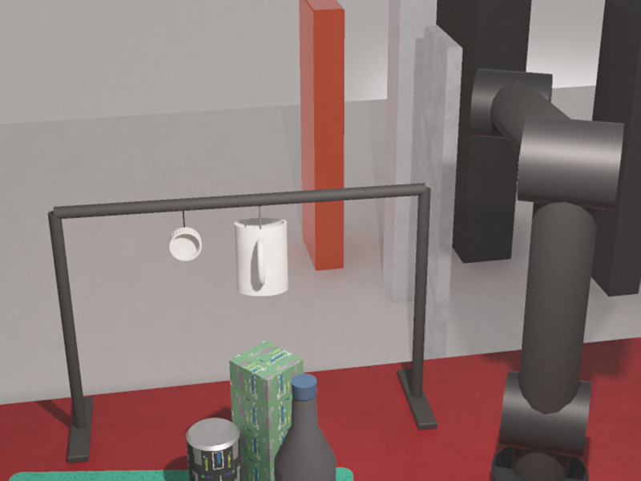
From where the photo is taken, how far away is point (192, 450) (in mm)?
1477

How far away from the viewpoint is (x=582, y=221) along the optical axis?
1.30m

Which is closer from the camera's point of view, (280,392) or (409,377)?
(280,392)

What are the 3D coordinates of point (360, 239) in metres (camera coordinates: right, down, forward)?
(0.161, -0.005, 4.379)

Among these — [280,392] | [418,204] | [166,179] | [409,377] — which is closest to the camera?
[280,392]

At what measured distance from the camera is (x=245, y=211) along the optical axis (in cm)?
463.3

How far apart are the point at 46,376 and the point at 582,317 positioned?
245.1 cm

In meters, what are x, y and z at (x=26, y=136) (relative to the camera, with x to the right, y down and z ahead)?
(-1.491, -0.525, 5.472)

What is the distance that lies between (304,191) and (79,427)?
512mm

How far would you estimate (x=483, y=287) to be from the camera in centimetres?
400.6

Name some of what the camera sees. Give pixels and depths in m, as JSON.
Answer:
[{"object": "cap", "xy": [185, 244], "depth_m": 1.570}]

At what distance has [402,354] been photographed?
11.772 feet

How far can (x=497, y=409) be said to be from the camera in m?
1.73

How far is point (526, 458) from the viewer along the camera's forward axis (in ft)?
4.91

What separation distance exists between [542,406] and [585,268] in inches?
8.54

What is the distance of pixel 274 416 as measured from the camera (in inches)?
57.86

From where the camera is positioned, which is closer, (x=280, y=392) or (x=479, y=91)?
(x=280, y=392)

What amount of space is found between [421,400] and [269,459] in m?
0.34
